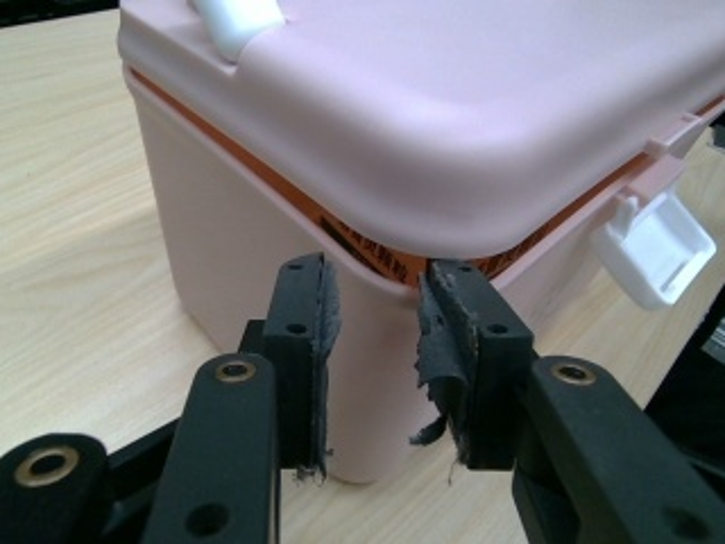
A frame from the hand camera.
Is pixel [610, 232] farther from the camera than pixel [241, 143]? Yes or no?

yes

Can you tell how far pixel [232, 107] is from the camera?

0.120 metres

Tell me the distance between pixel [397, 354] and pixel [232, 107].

0.073 metres

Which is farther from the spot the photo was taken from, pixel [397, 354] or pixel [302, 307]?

pixel [397, 354]

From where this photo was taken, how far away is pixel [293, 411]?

0.077 metres

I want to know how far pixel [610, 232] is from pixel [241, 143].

0.115 metres

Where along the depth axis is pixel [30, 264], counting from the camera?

0.255 metres

